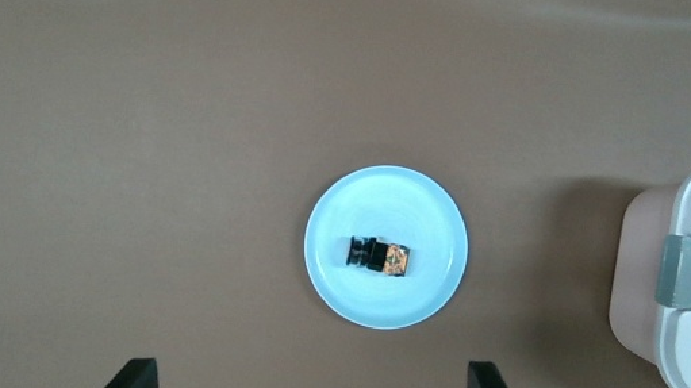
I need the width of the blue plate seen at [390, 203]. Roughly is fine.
7 in.

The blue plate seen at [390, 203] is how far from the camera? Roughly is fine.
24 in.

